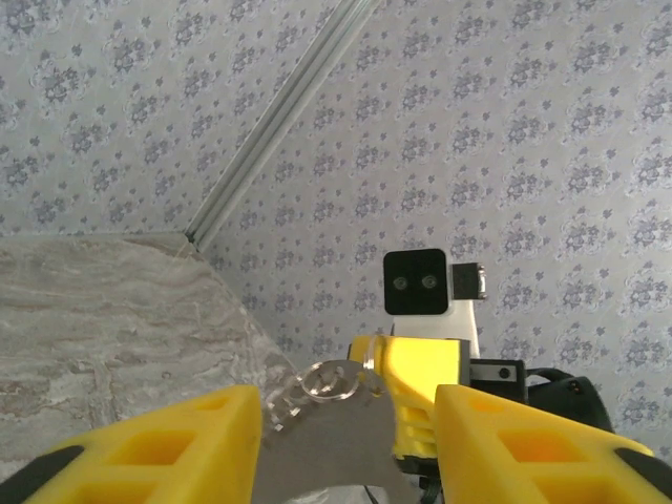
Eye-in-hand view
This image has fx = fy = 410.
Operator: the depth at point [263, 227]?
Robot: 84.5 centimetres
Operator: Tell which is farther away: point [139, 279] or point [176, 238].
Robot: point [176, 238]
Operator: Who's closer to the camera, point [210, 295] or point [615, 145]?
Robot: point [615, 145]
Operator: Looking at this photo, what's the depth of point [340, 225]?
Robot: 77.3 centimetres
